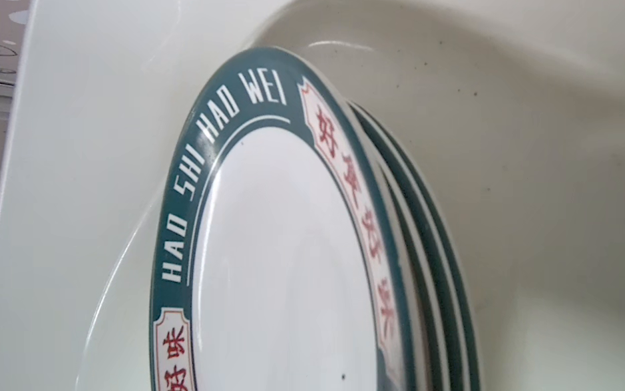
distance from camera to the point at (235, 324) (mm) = 200
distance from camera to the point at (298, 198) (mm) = 155
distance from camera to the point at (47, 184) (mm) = 210
